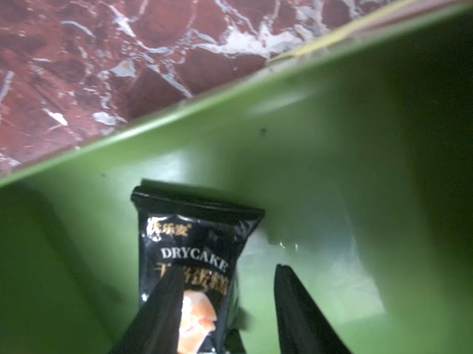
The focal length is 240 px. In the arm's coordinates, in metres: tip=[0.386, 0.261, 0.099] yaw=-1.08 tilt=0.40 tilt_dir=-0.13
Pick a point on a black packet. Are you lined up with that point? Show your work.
Black packet: at (196, 227)
Spot straight below the gripper: (223, 258)
Offset right in the picture ~ -0.012 m
Offset up in the picture ~ 0.014 m
Picture right, in the arm's axes = (cos(yaw), sin(yaw)) = (cos(-1.08), sin(-1.08)) = (0.471, -0.882)
Picture up, in the arm's axes = (-sin(yaw), cos(yaw)) = (0.882, 0.471)
Move = offset right * picture right + offset up * picture up = -0.012 * (0.471, -0.882) + 0.014 * (0.882, 0.471) = (0.007, 0.017) m
New position = tip + move = (0.386, 0.261) + (0.007, 0.017) = (0.393, 0.278) m
Distance to move = sqrt(0.007**2 + 0.017**2) = 0.018 m
Lined up (within 0.02 m)? 0.018 < 0.02, so yes
